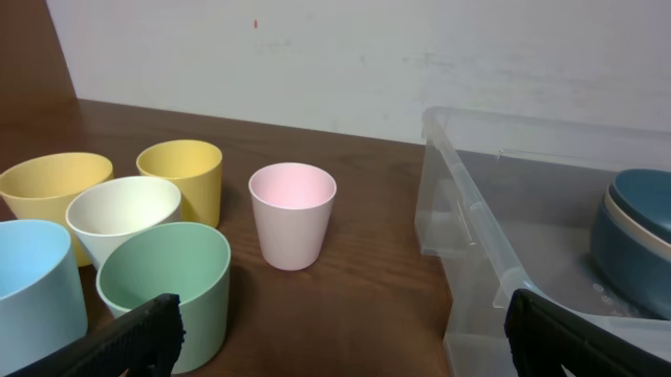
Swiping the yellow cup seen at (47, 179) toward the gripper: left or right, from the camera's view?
Right

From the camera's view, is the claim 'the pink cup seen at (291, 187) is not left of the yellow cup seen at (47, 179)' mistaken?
No

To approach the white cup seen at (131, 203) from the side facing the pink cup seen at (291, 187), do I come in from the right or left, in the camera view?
Right

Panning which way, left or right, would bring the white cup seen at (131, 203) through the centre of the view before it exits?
Left

